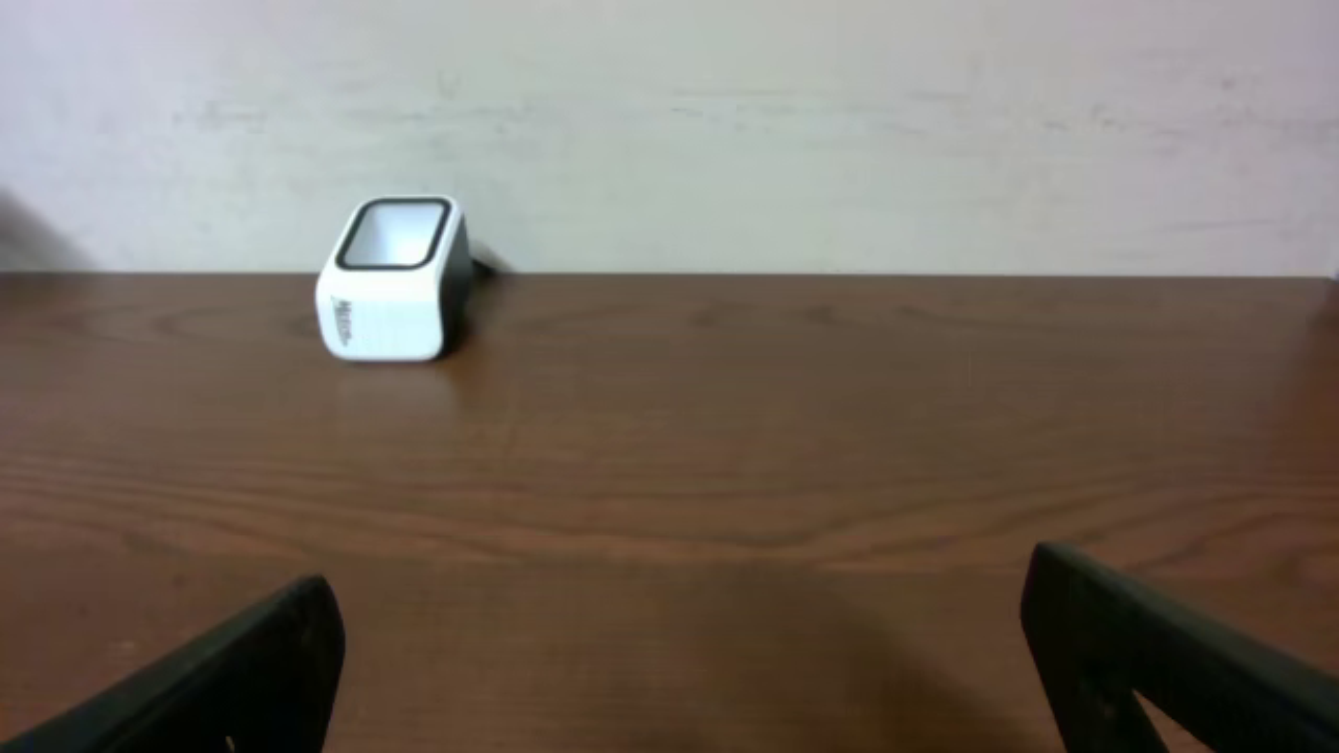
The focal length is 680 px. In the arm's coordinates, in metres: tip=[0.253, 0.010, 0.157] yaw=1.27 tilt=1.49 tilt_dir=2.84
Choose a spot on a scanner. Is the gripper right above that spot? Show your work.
Scanner: at (392, 281)
Where the gripper would land: below the picture
Gap right in the picture ≈ -0.186 m
Gap up in the picture ≈ 0.361 m
Picture right, in the arm's axes = (cos(yaw), sin(yaw)) = (cos(1.27), sin(1.27)) = (0.296, 0.955)
Picture up, in the arm's axes = (-sin(yaw), cos(yaw)) = (-0.955, 0.296)
Move = gap right × picture right + gap up × picture up = -0.186 × (0.296, 0.955) + 0.361 × (-0.955, 0.296) = (-0.400, -0.071) m
New position = tip + move = (0.253, 0.010) + (-0.400, -0.071) = (-0.147, -0.061) m
Distance to move = √((-0.400)² + (-0.071)²) = 0.406 m
Lined up (within 0.02 m)? 0.406 ≥ 0.02, so no
